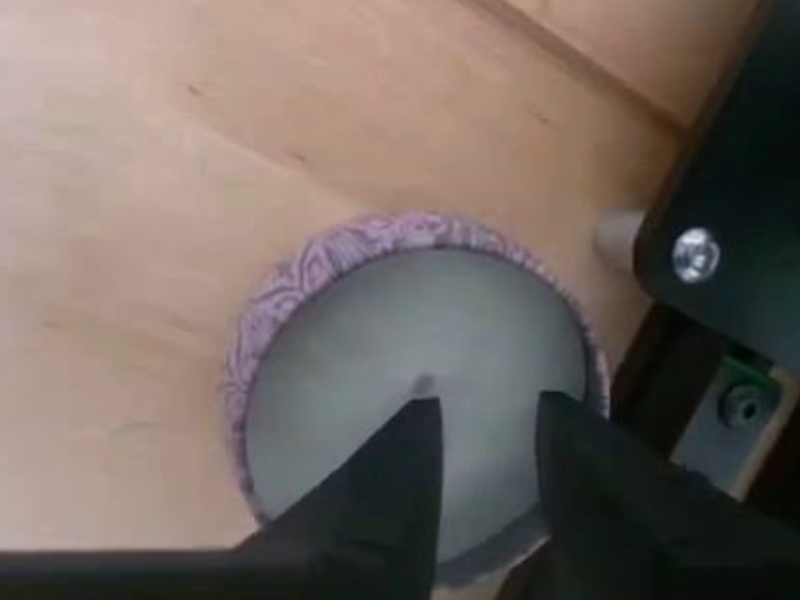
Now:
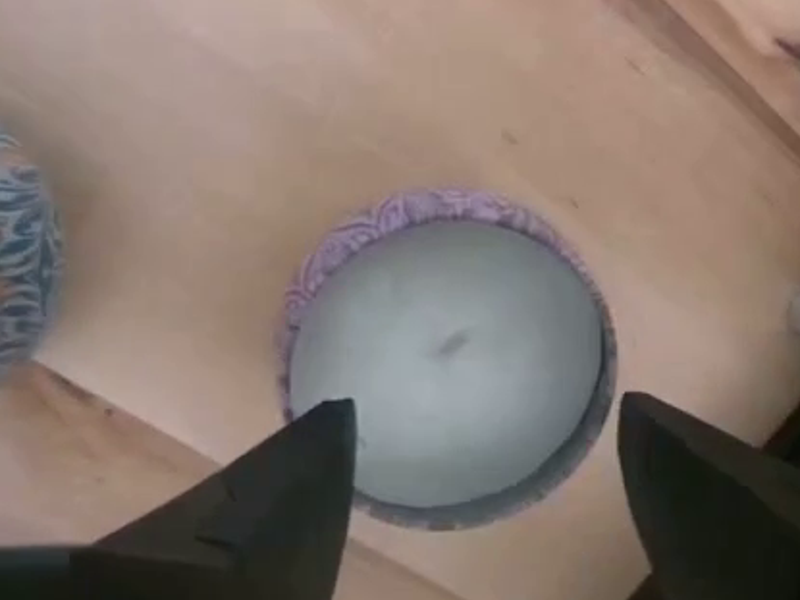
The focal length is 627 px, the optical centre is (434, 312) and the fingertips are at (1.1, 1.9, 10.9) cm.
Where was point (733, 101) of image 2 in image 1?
[460, 1]
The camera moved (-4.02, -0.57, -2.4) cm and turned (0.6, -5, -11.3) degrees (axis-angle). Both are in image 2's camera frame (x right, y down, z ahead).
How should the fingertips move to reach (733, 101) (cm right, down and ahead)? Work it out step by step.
Same point in image 1: (460, 1)
Lens distortion: small
With the camera's turn undone = (460, 1) rotated by (-0.6, 5, 11.3) degrees = (575, 22)
Shift in x = 575 − 733 = -158 px
Pixels from centre = 575 − 434 = 141 px
Depth = (focal length × move right − pixels from centre × move ahead) / shift = (627 × (-4.02) − 141 × (-2.4)) / (-158) = (-2520.54 − (-338.4)) / (-158) = -2182.14 / (-158) = 13.8 cm
Right of the camera = (x − centre x) × depth / focal length = (733 − 434) × 13.8 / 627 = 6.6 cm
Down from the camera = (y − centre y) × depth / focal length = (101 − 312) × 13.8 / 627 = -4.6 cm
Offset = (right, down, depth) − fingertips = (6.6, -4.6, 13.8) − (1.1, 1.9, 10.9) = (5.5, -6.5, 2.9) cm
If I closed now, would that point be between the fingertips? no
